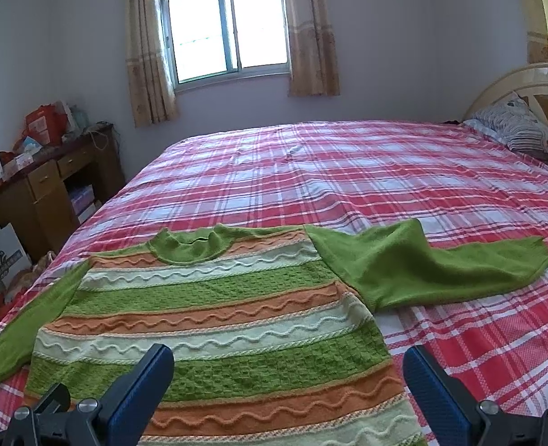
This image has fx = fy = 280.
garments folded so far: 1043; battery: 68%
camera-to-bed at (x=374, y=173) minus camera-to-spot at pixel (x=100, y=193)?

-4.3 ft

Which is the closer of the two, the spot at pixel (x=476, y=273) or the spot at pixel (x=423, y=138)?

The spot at pixel (x=476, y=273)

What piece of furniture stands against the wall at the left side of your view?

A dark wooden desk

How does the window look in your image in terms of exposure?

The window is overexposed, with its panes appearing almost pure white.

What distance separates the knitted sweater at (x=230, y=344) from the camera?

0.8 ft

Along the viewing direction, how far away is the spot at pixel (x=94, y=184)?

6.1 ft

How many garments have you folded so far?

1043 garments

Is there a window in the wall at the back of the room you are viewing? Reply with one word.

Yes

